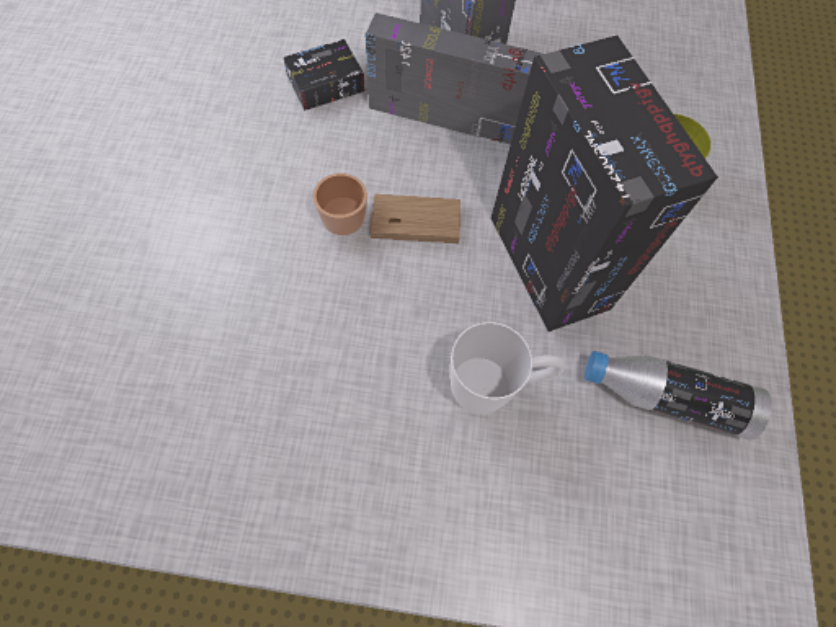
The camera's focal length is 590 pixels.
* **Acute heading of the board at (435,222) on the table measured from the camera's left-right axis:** 3 deg
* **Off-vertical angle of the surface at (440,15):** 0 deg
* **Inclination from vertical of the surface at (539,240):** 0 deg
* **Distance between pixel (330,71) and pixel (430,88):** 13 centimeters
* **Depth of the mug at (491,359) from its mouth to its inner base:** 7 centimeters
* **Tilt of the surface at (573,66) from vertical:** 90 deg
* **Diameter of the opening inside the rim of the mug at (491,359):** 7 centimeters
